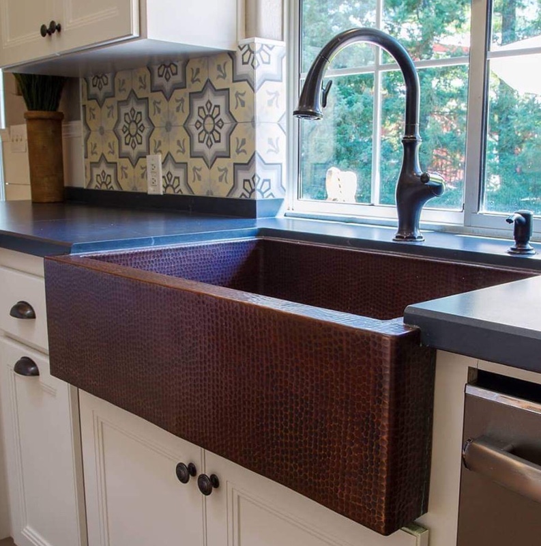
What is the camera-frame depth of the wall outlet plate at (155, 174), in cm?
213.3
